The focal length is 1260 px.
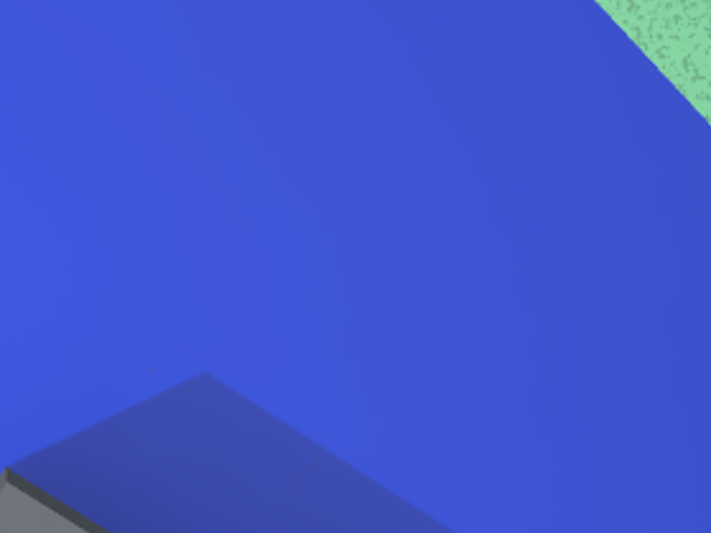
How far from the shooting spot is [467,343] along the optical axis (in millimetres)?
260

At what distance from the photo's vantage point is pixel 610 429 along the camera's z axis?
0.267 m

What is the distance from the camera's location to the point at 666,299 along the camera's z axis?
272mm

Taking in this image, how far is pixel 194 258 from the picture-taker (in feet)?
0.803

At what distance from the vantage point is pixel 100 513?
0.237 metres

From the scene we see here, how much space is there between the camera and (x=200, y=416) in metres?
0.244

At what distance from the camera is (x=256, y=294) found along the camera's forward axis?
24.8 centimetres

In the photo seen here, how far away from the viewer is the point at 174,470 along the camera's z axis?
0.793 ft

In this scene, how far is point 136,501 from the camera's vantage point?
9.42 inches
